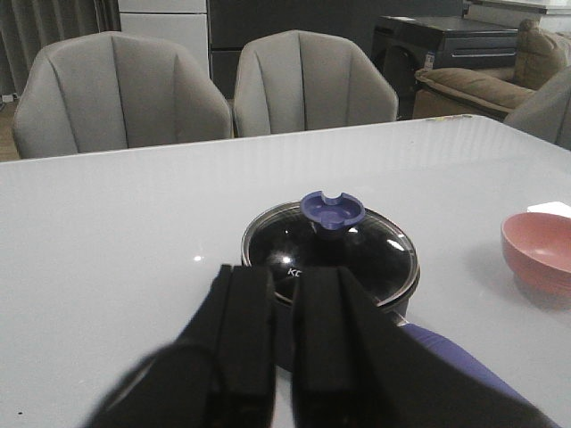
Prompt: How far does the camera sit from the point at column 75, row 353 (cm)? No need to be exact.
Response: Around 42 centimetres

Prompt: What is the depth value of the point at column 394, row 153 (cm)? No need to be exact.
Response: Around 89 centimetres

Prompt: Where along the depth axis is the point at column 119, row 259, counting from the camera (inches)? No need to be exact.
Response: Around 22 inches

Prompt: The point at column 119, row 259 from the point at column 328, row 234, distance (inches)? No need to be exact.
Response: Around 12 inches

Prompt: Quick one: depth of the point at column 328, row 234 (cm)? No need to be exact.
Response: Around 39 centimetres

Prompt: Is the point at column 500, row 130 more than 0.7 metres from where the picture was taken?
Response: Yes

